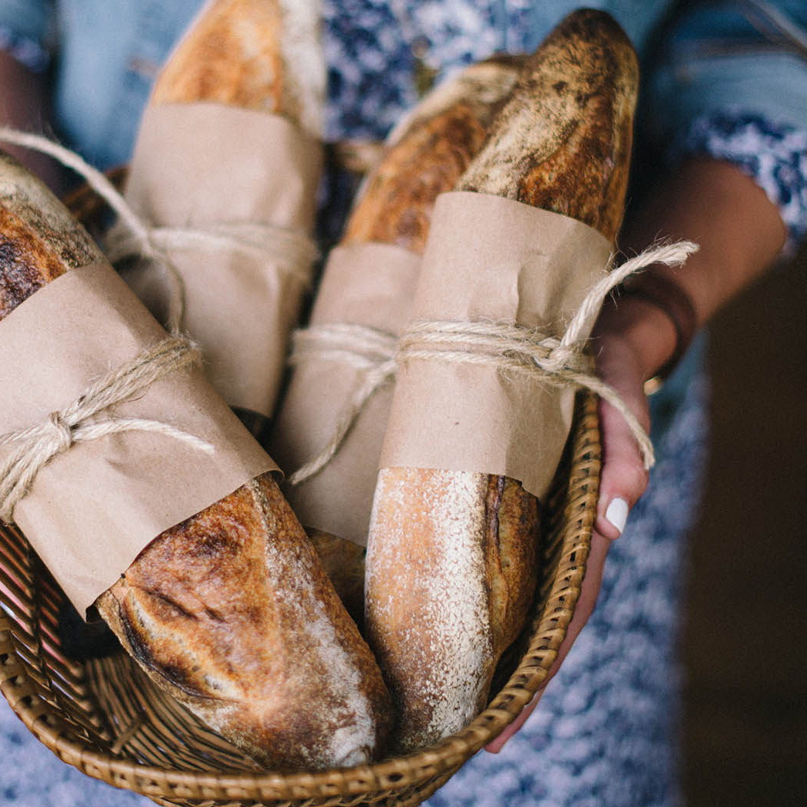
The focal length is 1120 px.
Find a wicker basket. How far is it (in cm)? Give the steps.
Pixel: (190, 752)
Opposite edges: (6, 691), (556, 652)
Apparent span = √((556 − 6)² + (691 − 652)²) = 551 px
Physical span ≈ 20.3 cm
Depth = focal length × physical span ÷ apparent span = 1120 × 20.3 ÷ 551 = 41.3 cm
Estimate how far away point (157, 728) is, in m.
0.451
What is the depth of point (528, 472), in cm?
43.4
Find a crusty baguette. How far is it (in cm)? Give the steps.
Pixel: (494, 516)
Opposite edges: (405, 749), (593, 11)
Apparent span = √((593 − 405)² + (749 − 11)²) = 762 px
Physical span ≈ 29.5 cm
Depth = focal length × physical span ÷ apparent span = 1120 × 29.5 ÷ 762 = 43.4 cm
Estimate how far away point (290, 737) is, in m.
0.406
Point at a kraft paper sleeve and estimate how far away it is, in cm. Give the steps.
Pixel: (112, 467)
Opposite edges: (23, 303), (159, 534)
Apparent span = √((159 − 23)² + (534 − 303)²) = 268 px
Physical span ≈ 10.2 cm
Depth = focal length × physical span ÷ apparent span = 1120 × 10.2 ÷ 268 = 42.6 cm
